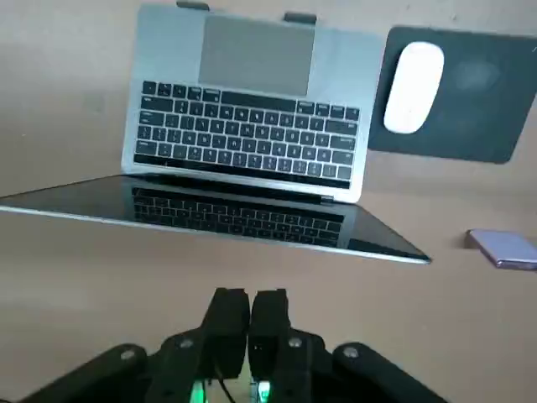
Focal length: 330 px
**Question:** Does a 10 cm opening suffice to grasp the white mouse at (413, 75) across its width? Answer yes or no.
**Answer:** yes

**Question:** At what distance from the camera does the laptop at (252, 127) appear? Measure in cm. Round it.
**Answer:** 40 cm

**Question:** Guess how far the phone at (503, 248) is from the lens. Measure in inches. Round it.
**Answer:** 18 in

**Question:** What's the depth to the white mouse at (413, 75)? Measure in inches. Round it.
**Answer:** 16 in

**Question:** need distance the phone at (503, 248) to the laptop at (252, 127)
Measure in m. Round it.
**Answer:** 0.40 m

